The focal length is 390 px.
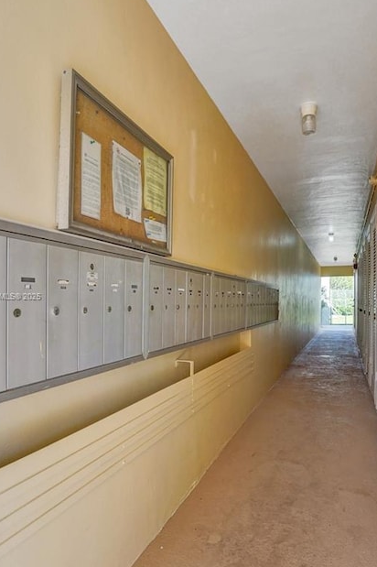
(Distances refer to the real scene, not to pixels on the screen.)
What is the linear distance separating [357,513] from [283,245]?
421 cm

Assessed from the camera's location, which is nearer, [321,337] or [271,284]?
[271,284]

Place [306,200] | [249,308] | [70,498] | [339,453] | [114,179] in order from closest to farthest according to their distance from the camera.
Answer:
[70,498] → [114,179] → [339,453] → [249,308] → [306,200]

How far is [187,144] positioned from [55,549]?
1993 millimetres

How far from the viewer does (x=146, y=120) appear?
1.83 m

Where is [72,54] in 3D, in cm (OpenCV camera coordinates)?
(-37, -74, 133)

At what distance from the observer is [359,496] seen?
7.03 feet

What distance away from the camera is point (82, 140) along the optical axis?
1.33 meters

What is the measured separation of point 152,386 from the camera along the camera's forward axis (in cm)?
188

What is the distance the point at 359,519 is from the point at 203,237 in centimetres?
180

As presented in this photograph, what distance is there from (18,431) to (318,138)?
3172 millimetres

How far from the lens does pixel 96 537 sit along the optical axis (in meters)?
1.39

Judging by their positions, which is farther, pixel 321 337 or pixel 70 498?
pixel 321 337

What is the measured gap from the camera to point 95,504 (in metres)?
1.38

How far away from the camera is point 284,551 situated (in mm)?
1684

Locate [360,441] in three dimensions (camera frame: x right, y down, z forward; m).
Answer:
(1.36, 1.25, 2.95)

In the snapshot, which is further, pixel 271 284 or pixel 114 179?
pixel 271 284

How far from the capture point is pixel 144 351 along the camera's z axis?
1.64 metres

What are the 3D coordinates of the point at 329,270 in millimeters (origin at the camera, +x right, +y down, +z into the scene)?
(5198, -455, 14048)

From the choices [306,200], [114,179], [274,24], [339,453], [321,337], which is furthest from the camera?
[321,337]

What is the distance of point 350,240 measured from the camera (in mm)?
8800

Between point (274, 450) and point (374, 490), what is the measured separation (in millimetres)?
788

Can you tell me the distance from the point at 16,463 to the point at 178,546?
108 centimetres
